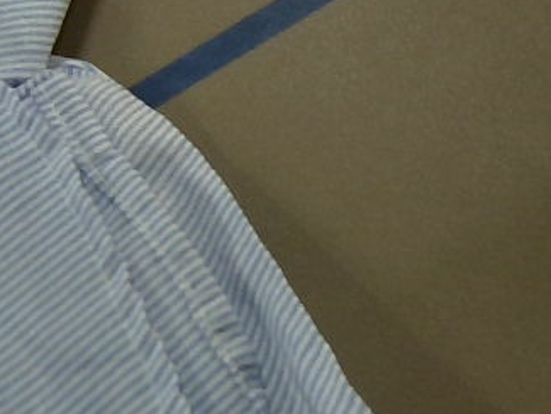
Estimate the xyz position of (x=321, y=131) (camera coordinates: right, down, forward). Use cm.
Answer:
(1.2, -1.9, 19.9)

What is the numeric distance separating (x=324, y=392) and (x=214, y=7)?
0.11 metres

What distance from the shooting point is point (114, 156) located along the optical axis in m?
0.20

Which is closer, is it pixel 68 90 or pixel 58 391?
pixel 58 391

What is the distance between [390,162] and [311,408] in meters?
0.06

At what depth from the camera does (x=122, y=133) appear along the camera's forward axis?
0.20 metres

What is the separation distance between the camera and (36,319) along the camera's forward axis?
18.9 cm

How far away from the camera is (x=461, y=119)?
7.49 inches

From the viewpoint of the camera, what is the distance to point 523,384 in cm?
17.0

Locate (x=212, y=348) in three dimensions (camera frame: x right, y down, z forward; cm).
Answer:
(-1.4, 3.2, 18.2)

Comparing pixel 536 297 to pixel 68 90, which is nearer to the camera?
pixel 536 297

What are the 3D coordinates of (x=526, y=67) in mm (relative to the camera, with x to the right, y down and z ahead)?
(63, -35, 190)

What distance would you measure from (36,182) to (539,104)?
0.12 meters

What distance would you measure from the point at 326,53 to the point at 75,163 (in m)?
0.07

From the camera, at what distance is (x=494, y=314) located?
175mm

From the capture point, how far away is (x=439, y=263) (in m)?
0.18

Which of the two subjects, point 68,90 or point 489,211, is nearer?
point 489,211

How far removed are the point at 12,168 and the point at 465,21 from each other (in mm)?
121

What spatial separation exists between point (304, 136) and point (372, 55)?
0.092 ft

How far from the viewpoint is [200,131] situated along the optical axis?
20.7 centimetres

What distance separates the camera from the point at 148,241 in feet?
0.62
